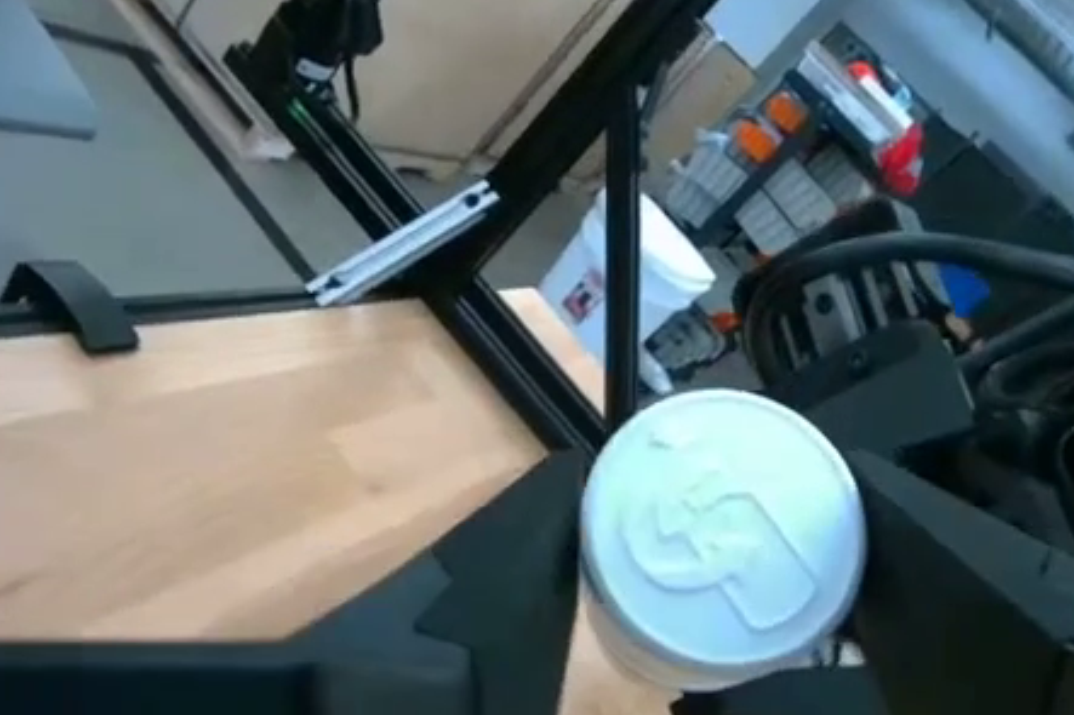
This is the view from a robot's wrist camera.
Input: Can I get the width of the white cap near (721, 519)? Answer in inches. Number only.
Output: 1.3
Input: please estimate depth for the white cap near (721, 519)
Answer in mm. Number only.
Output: 91
